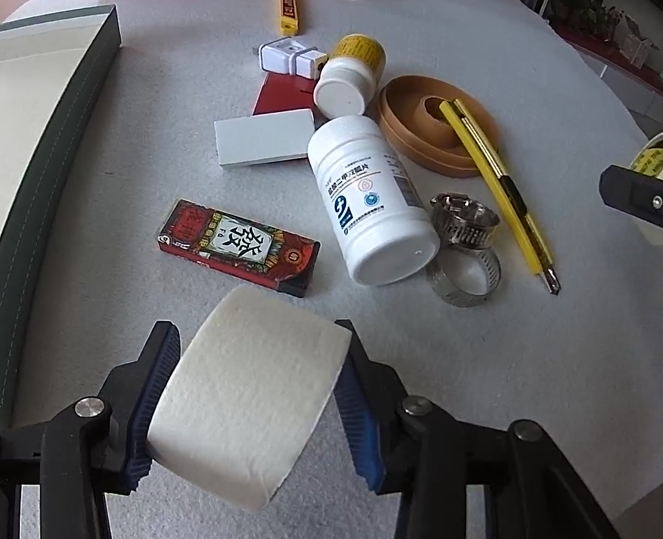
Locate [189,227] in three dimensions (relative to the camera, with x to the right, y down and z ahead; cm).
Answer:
(-5.8, -1.7, 15.4)

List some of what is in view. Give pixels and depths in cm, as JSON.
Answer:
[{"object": "white bottle", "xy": [371, 199], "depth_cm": 14.7}, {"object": "open green tray", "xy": [38, 212], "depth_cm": 13.2}, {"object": "yellow-capped bottle", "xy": [348, 77], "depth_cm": 19.9}, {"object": "yellow utility knife", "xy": [499, 186], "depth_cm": 19.8}, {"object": "white tape roll", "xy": [249, 404], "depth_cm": 7.7}, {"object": "red card pack", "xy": [239, 247], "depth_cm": 15.4}]

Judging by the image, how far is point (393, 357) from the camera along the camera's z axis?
0.16 meters

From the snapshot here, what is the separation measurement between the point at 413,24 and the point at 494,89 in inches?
4.47

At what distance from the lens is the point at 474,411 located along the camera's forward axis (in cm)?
15.0

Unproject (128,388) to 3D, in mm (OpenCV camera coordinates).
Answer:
(-45, 28, 79)

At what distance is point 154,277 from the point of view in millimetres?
150

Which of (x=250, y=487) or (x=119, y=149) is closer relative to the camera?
(x=250, y=487)

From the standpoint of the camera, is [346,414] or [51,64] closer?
[346,414]

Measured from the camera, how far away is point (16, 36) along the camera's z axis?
19.6 cm

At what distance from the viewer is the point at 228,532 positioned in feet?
0.35

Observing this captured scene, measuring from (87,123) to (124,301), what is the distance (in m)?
0.12

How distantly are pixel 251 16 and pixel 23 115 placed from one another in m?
0.21

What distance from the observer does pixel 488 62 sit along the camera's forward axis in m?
0.32

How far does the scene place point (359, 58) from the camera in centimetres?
20.7

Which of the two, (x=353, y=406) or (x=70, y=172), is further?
(x=70, y=172)

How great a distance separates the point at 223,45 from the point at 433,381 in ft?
0.86

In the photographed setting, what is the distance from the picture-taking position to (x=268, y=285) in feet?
0.51
